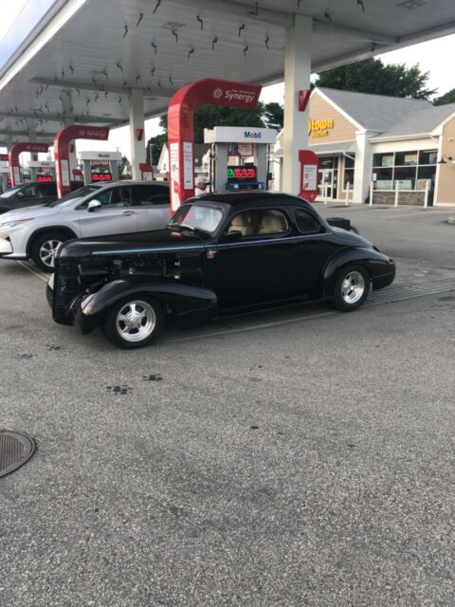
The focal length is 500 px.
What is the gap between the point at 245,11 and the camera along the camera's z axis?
1080cm

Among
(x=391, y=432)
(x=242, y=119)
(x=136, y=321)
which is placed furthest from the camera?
(x=242, y=119)

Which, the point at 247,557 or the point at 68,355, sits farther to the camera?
the point at 68,355

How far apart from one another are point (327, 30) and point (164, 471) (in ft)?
40.1

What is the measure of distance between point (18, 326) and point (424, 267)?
788 cm

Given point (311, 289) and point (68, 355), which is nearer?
point (68, 355)

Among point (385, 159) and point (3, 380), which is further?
point (385, 159)

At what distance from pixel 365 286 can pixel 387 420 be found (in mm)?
3609

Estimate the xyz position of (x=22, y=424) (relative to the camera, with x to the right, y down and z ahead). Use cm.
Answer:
(-158, 93, 387)

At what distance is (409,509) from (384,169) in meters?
29.4

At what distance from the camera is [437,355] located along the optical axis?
5.32 meters

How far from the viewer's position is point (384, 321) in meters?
6.68

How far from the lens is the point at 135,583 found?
7.65 feet

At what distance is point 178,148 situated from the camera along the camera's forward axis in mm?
10008

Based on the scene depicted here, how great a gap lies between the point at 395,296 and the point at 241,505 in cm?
592

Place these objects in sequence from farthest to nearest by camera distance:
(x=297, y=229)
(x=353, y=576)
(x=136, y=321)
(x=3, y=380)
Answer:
(x=297, y=229) → (x=136, y=321) → (x=3, y=380) → (x=353, y=576)

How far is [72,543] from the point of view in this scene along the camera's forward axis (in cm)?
259

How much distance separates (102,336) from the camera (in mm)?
6051

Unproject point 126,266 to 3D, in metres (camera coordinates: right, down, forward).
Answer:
(-1.15, -0.43, 5.70)

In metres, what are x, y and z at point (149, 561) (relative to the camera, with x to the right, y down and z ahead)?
(-0.38, 1.27, 2.46)

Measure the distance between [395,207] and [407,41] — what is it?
14523 mm

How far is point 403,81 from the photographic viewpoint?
53.8 meters

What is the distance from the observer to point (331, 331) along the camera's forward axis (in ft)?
20.5
